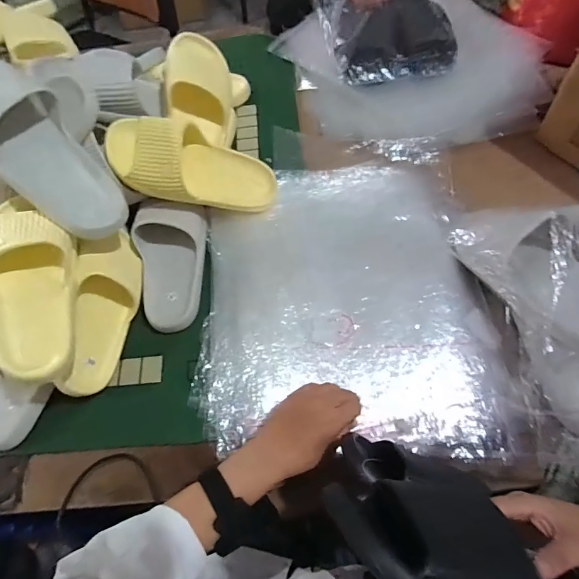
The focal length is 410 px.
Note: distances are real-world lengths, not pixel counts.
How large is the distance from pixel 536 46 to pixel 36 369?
3.030 ft

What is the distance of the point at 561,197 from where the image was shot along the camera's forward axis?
663 mm

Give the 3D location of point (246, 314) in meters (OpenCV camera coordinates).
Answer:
(-0.059, 0.037, 0.556)

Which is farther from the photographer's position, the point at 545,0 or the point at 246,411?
the point at 545,0

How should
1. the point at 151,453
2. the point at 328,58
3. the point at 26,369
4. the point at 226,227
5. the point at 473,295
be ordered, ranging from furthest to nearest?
the point at 328,58, the point at 226,227, the point at 473,295, the point at 151,453, the point at 26,369

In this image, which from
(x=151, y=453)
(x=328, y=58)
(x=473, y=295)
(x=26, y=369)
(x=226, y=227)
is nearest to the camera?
(x=26, y=369)

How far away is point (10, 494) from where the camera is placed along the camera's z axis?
1.597 feet

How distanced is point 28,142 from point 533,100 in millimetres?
772

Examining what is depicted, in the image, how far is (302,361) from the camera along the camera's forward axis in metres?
0.520

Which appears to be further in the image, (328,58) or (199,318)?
(328,58)

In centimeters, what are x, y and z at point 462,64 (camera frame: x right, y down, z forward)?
(30.0, -38.7, 74.4)

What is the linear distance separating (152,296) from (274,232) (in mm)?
201

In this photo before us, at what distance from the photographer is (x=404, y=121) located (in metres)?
0.742

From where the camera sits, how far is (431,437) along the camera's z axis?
1.576 feet

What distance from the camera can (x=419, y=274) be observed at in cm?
58.6

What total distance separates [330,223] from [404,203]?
123mm

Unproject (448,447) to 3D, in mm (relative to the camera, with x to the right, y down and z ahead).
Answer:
(189, 189, 473)

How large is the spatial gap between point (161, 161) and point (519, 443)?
0.586 metres

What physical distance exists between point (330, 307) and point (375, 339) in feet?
0.250

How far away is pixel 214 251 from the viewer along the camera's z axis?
2.022 ft

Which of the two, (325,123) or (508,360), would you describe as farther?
(325,123)

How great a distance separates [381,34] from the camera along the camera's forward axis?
758 millimetres

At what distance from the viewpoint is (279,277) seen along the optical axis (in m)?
0.576
